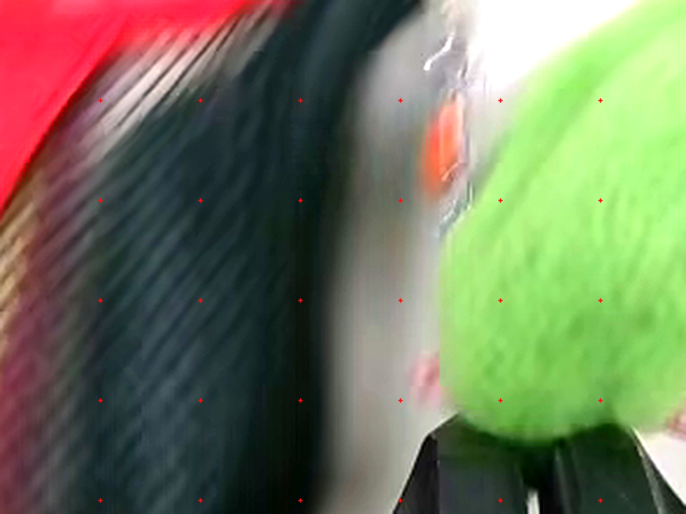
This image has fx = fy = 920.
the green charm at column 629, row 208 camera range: 7.6 cm.
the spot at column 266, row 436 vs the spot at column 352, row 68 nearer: The spot at column 266, row 436.
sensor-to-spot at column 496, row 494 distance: 7.2 cm.
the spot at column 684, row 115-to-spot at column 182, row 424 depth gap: 5.8 cm.
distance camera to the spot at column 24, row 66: 17.9 cm.
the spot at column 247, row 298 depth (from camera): 14.3 cm.
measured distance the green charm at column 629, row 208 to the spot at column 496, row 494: 2.6 cm.
